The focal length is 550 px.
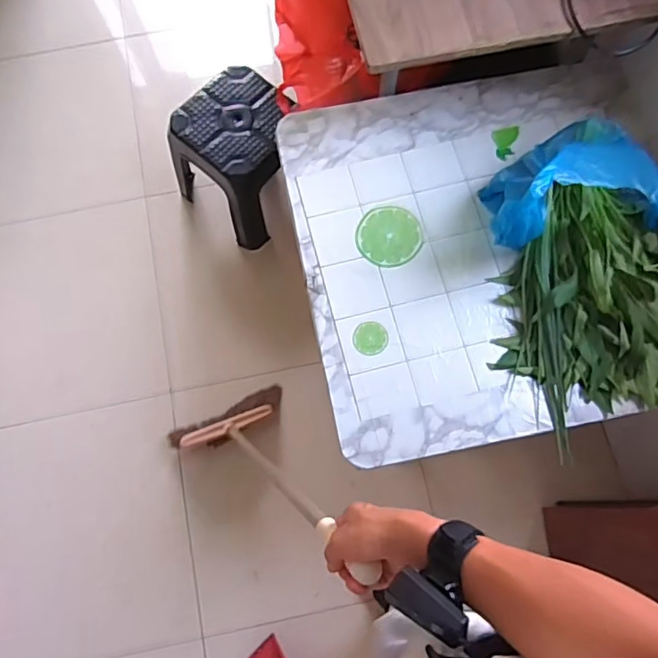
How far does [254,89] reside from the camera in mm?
1386

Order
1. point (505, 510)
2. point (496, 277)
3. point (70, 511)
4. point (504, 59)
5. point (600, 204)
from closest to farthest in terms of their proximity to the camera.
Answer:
point (600, 204) → point (496, 277) → point (504, 59) → point (505, 510) → point (70, 511)

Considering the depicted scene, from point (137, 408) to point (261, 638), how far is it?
676 mm

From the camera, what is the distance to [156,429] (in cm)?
151.4

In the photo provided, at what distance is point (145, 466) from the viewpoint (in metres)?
1.52

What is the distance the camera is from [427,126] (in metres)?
1.03

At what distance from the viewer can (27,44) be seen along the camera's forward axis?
6.250 feet

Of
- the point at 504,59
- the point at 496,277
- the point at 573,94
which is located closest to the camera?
the point at 496,277

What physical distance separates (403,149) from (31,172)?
51.22 inches

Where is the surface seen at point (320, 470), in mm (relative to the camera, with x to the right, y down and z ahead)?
(-22, 357, 1352)

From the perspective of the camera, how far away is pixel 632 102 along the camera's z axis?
1.03 m

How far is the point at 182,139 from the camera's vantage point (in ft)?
4.38

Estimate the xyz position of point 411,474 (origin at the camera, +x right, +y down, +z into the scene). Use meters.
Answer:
(0.205, 0.365, 1.342)

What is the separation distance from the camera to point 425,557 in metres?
0.48

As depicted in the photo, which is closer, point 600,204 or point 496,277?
point 600,204

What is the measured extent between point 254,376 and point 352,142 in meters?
0.67

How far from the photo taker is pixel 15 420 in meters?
1.45

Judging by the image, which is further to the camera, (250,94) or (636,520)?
(250,94)

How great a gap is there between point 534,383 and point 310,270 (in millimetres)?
412

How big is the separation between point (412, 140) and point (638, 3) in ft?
1.27

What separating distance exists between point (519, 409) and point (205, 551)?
2.808 ft

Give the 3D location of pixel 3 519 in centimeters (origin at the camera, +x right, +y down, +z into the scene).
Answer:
(-82.2, 48.5, 136.8)
